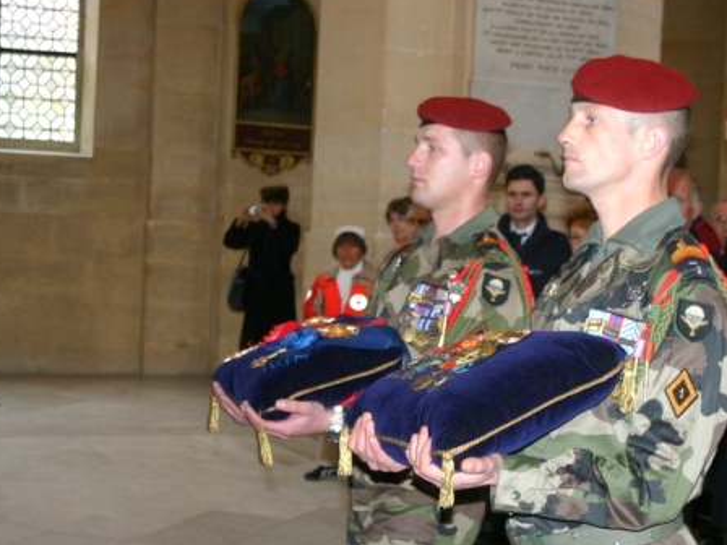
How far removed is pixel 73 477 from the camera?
28.4 feet

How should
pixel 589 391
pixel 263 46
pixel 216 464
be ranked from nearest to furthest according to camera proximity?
pixel 589 391 → pixel 216 464 → pixel 263 46

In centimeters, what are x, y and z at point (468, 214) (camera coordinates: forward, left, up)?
(368, -29, 16)

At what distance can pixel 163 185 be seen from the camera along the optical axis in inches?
564

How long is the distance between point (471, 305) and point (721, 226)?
3757 mm

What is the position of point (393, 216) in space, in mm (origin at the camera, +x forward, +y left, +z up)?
(7706, -176, 324)

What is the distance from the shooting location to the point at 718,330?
2.51 metres

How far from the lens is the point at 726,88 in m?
14.6

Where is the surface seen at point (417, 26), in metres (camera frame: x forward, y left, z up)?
(8.50, -0.35, 1.56)

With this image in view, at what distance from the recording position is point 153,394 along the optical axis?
42.3 feet

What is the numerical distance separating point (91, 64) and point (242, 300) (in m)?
4.15

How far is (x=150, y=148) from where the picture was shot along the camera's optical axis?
47.3ft

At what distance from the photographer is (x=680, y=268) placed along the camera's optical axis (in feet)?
8.51

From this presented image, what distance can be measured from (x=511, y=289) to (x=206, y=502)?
4980mm

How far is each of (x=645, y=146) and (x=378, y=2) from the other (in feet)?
19.7

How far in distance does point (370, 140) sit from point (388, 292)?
4828 mm

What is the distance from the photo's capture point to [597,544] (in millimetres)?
2564

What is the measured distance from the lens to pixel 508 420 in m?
2.31

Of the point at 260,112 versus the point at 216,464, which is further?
the point at 260,112

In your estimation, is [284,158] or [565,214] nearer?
[565,214]

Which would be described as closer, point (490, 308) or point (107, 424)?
point (490, 308)

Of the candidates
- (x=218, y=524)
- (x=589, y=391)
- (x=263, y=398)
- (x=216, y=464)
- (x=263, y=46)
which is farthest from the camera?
(x=263, y=46)

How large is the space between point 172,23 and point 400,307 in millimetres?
11179
